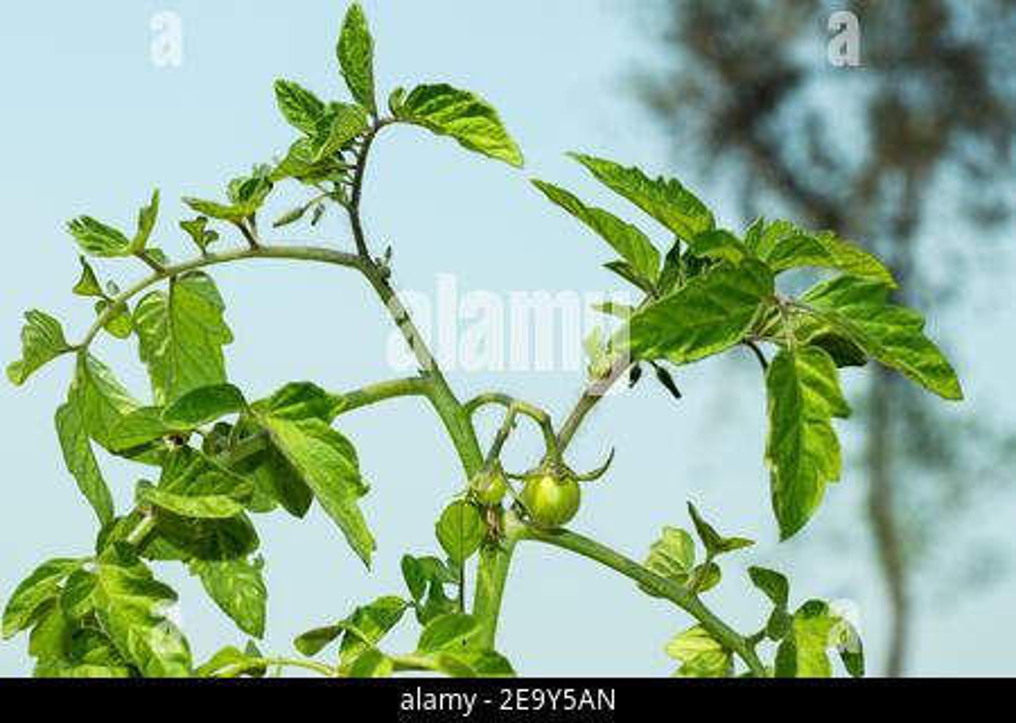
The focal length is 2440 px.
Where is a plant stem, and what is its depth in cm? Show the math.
Position in the image: (215, 263)
Endpoints: (77, 346), (355, 256)
Apparent span = √((355 - 77)² + (346 - 256)²) = 292 px
Physical span ≈ 9.8 cm
Distance from the camera = focal length · physical span / apparent span = 2440 · 9.8 / 292 = 81.9 cm
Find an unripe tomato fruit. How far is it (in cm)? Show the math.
Position in the image: (552, 498)
Endpoints: (522, 502), (581, 493)
Apparent span = √((581 - 522)² + (502 - 493)²) = 60 px
Physical span ≈ 1.9 cm
Distance from the camera = focal length · physical span / apparent span = 2440 · 1.9 / 60 = 77.3 cm
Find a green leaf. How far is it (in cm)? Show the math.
Position in the image: (802, 432)
Endpoints: (793, 534), (807, 346)
Apparent span = √((807 - 793)² + (534 - 346)²) = 189 px
Physical span ≈ 5.6 cm
Distance from the camera = focal length · physical span / apparent span = 2440 · 5.6 / 189 = 72.3 cm
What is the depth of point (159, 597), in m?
0.751
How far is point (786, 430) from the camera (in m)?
0.721
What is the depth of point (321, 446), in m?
0.749
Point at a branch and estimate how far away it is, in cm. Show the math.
Position in the image: (653, 586)
Endpoints: (529, 525), (764, 667)
Apparent span = √((764 - 529)² + (667 - 525)²) = 275 px
Physical span ≈ 9.0 cm
Distance from the camera = focal length · physical span / apparent span = 2440 · 9.0 / 275 = 79.9 cm
